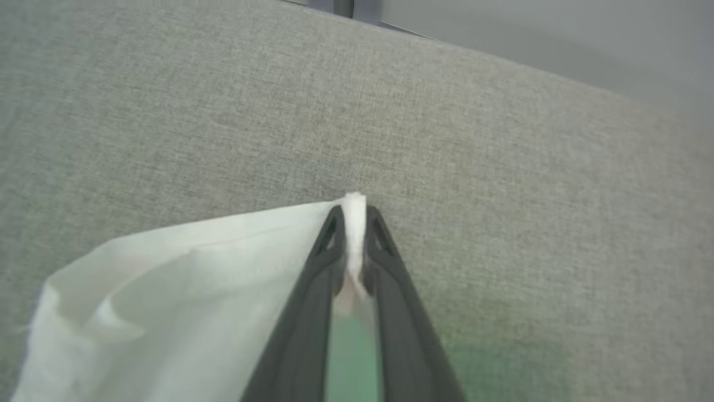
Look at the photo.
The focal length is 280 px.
Would you say the worktop at (502, 167) sits under 0.047 metres away from the camera?
Answer: no
Which sits in front relative to the camera, the surface at (305, 24) or the garment at (168, 290)?
Answer: garment at (168, 290)
Give the depth of the surface at (126, 350) relative to the camera. (Unit: metres) Leave out the unit.
Answer: 0.083
distance camera the surface at (375, 128)
(Unit: metres) Leave out the unit.
Answer: 0.104
From the camera, how far is the surface at (287, 52)? (Unit: metres) Leave out the unit.
Answer: 0.110
The surface at (117, 200) or the surface at (643, 194): which one is nearer the camera?
Answer: surface at (117, 200)
How far is the surface at (305, 24) to the worktop at (502, 167)? (Unit: metres) Leave out the unit.
Answer: 0.101
From this vantage point, how far off is the surface at (221, 67)? (Unit: metres) Leave out the unit.
Answer: 0.105
